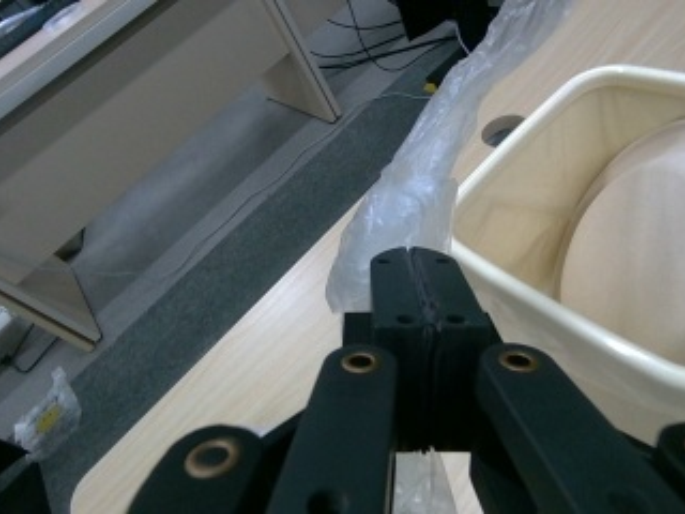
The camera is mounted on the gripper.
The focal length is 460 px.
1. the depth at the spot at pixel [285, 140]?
188 centimeters
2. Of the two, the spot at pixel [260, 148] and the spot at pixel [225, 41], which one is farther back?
the spot at pixel [260, 148]
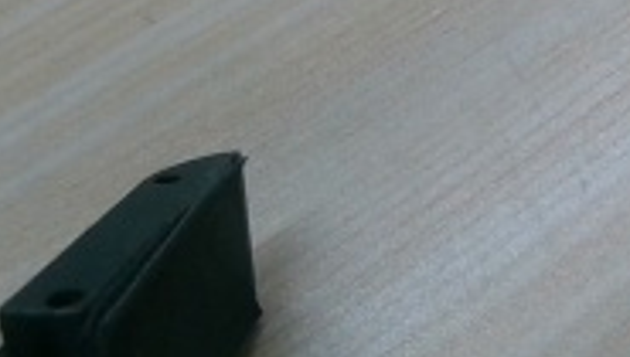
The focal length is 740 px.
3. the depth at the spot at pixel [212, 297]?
8 centimeters
